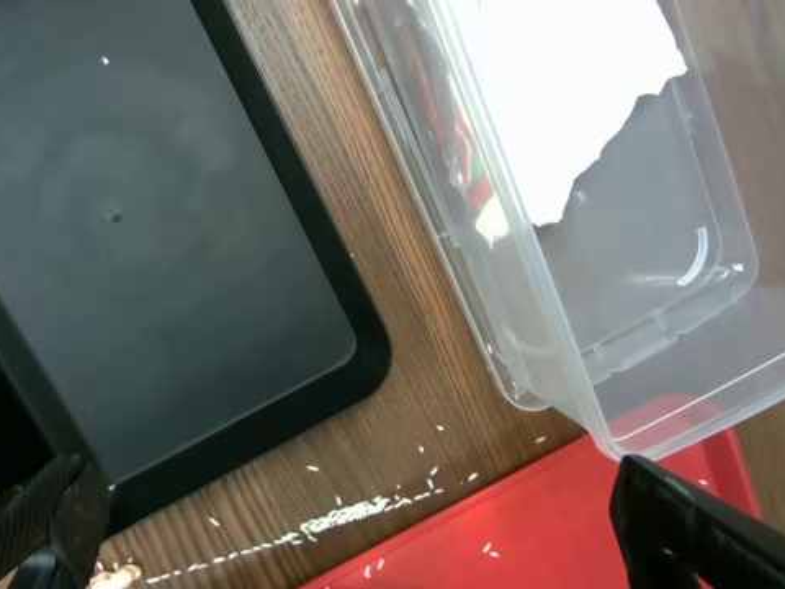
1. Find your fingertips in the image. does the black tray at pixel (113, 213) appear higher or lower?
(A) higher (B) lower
(A) higher
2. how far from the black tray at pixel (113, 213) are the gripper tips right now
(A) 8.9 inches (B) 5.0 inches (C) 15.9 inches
(A) 8.9 inches
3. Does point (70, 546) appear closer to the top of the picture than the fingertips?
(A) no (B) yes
(A) no
